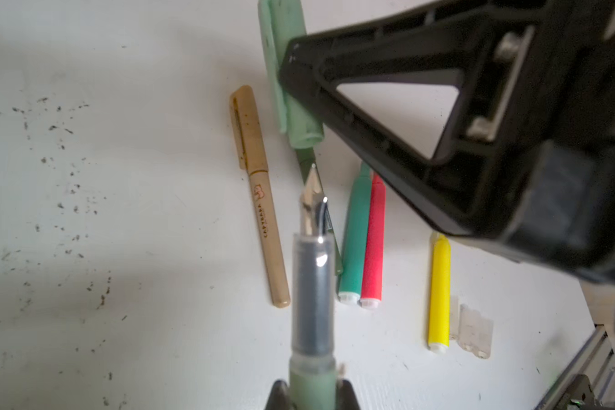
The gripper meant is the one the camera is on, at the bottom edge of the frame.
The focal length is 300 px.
Q1. Can you tell how far the yellow marker located at (438,310) is from the camera?
A1. The depth is 26.2 centimeters.

Q2. Can you tell how far the tan pen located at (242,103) is from the camera?
A2. The depth is 19.6 centimeters.

Q3. Can you tell how far the green marker located at (360,196) is from the camera?
A3. The depth is 24.3 centimeters.

Q4. left/right distance from the fingertips to the yellow marker located at (438,310)
A4. Close to 10.9 centimeters right.

